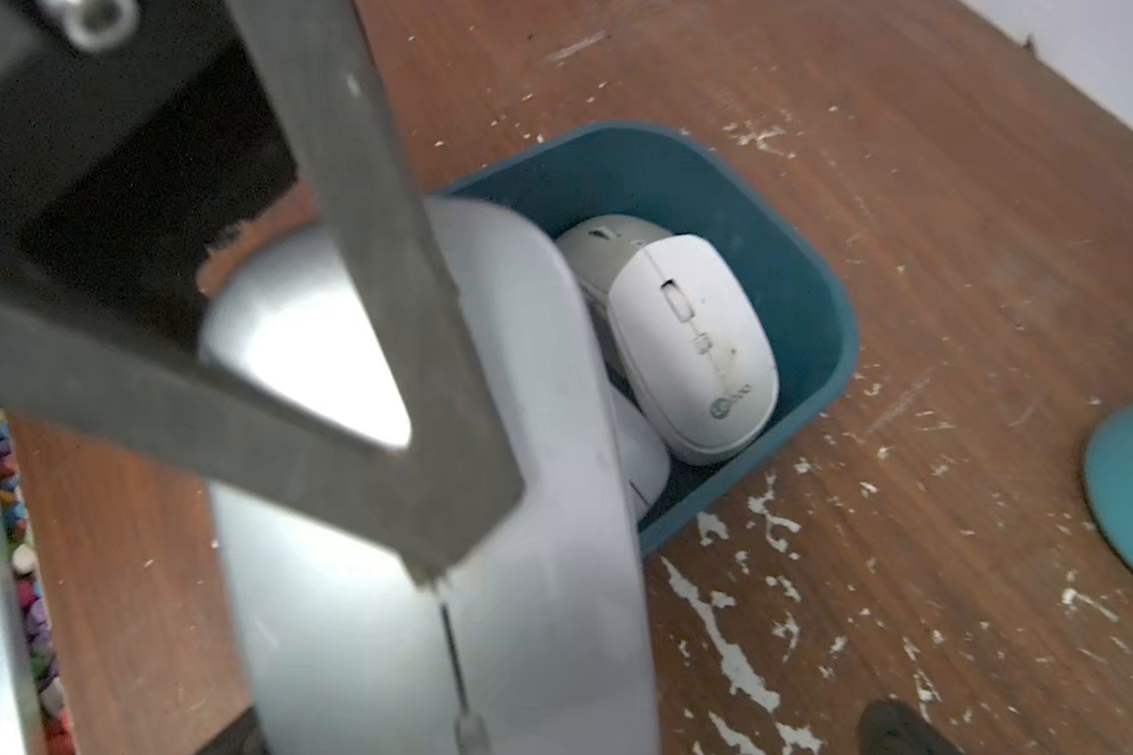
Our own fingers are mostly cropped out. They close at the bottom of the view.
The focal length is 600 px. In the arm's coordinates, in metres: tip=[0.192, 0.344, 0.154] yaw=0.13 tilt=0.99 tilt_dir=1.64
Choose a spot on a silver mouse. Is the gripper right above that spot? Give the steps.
Silver mouse: pixel (360, 668)
Where the gripper would land: (571, 744)
Offset right in the image ≈ -0.028 m
Offset up in the image ≈ 0.007 m
Image right, in the arm's axes = (cos(yaw), sin(yaw)) = (cos(0.13), sin(0.13)) = (0.992, 0.130)
Image up, in the arm's axes = (-sin(yaw), cos(yaw)) = (-0.130, 0.992)
Move = offset right * image right + offset up * image up = -0.028 * (0.992, 0.130) + 0.007 * (-0.130, 0.992) = (-0.029, 0.003) m
Goal = tip + move = (0.192, 0.344) + (-0.029, 0.003) = (0.163, 0.347) m
Distance to move = sqrt((-0.029)^2 + 0.003^2) = 0.029 m
Lined up (within 0.02 m)? 0.029 >= 0.02, so no
